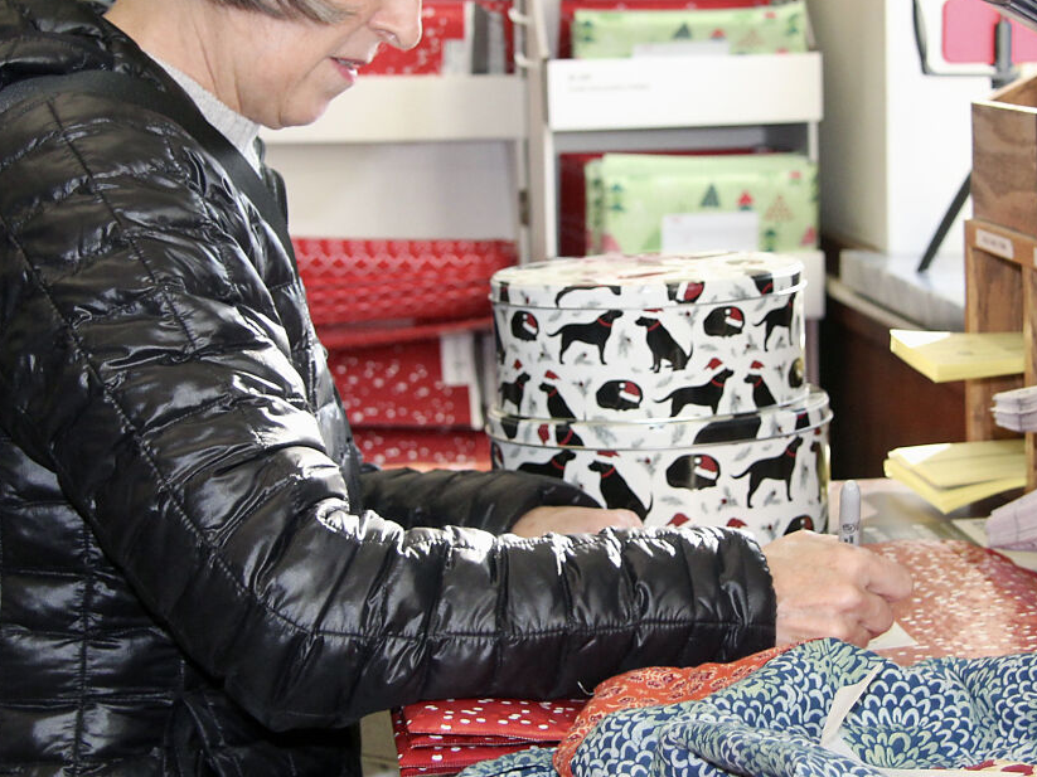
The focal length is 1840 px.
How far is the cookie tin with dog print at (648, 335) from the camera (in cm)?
186.6
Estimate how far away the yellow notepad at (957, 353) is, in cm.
207.0
